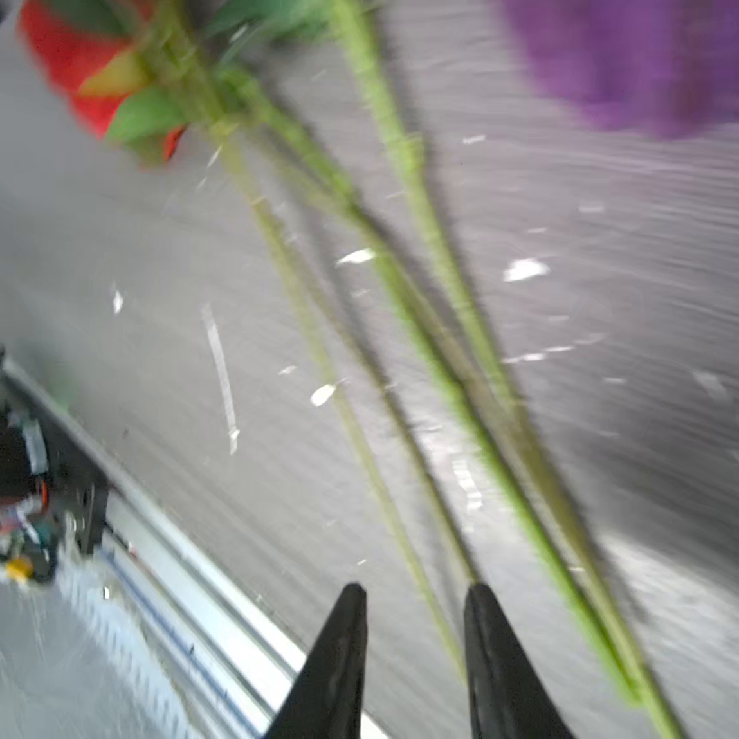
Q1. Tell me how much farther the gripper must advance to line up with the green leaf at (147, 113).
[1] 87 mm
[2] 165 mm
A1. 2

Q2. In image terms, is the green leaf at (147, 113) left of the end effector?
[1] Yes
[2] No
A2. 1

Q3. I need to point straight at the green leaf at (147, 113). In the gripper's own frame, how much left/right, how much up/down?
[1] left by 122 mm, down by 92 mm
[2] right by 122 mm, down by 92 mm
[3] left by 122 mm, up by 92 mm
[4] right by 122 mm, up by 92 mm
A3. 3

